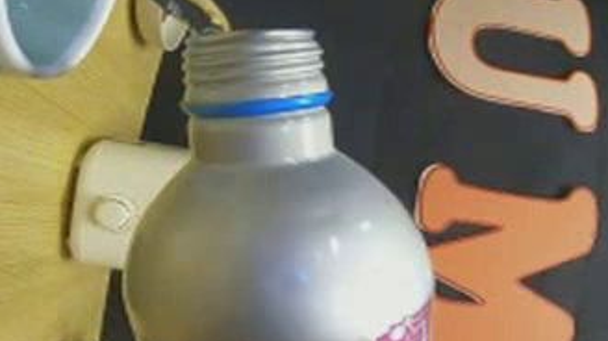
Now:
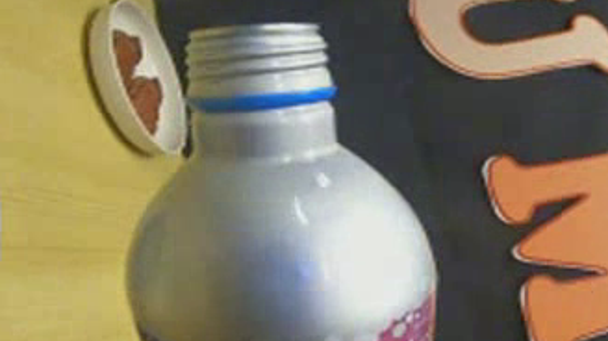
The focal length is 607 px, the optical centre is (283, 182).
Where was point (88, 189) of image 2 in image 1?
[84, 55]
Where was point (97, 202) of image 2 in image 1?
[85, 70]
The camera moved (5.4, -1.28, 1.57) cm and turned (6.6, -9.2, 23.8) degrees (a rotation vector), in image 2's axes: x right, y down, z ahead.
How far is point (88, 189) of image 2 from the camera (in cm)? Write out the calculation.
Match in image 1: (84, 55)
Lens distortion: too large to triangulate
Estimated depth ≈ 51.2 cm
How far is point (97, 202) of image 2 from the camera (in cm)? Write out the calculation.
Match in image 1: (85, 70)
Lens distortion: too large to triangulate
Estimated depth ≈ 52.7 cm
